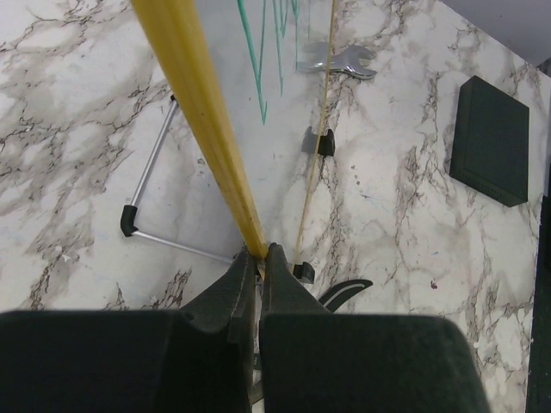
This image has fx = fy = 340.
Straight-line distance, the spot at pixel 22,251 to the spot at pixel 475,268?
(a) 12.2 inches
(b) 17.6 inches
b
Estimate the camera's range to the spot at pixel 97,48.
(a) 12.9 inches
(b) 22.6 inches
(c) 39.8 inches
(d) 7.3 inches
a
Kindly provide the distance between the spot at pixel 404,200 and the spot at pixel 51,237.
(a) 6.4 inches
(b) 3.0 inches
(c) 29.4 inches
(d) 13.7 inches
d
